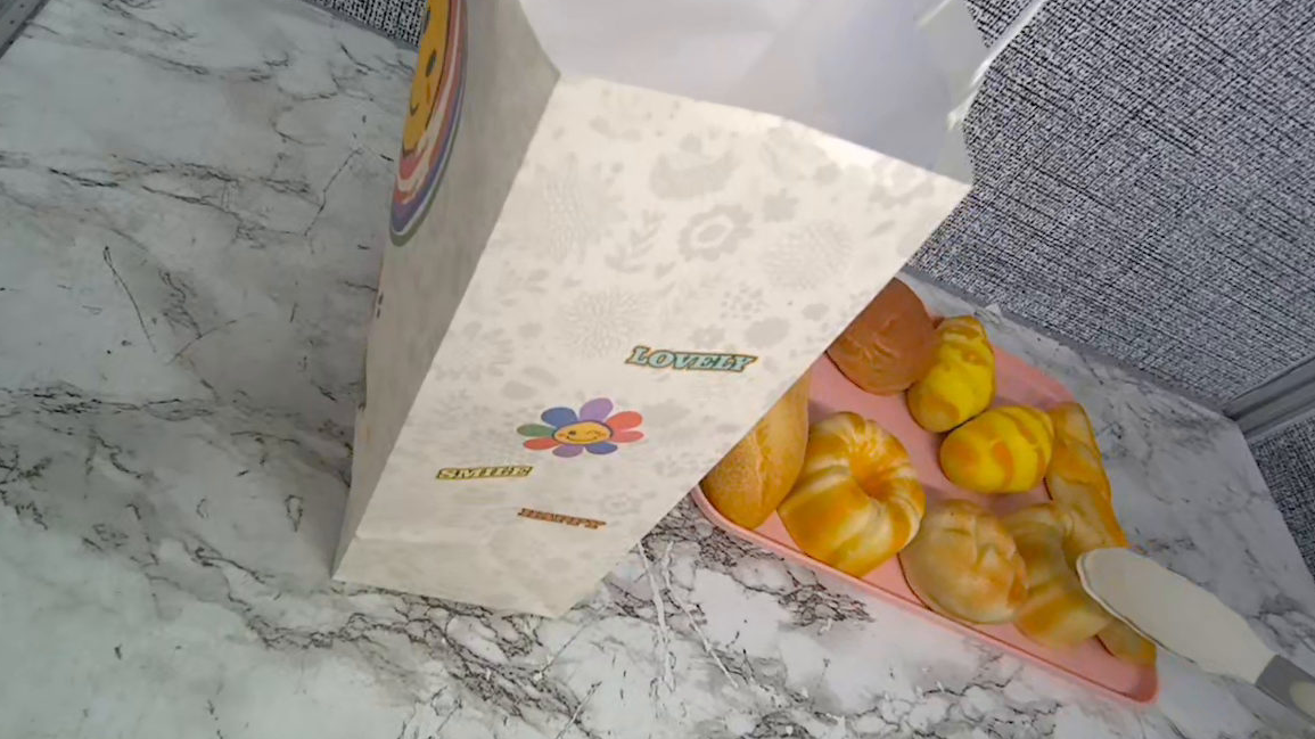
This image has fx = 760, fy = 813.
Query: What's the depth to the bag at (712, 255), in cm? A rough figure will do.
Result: 19 cm
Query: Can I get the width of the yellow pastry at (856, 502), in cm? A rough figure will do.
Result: 8 cm
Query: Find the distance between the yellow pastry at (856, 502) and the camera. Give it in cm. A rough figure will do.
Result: 45 cm
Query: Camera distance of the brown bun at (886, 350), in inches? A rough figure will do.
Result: 22 in
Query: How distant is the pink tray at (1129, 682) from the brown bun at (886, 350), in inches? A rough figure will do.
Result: 11 in
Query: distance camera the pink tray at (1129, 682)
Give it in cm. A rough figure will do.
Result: 53 cm
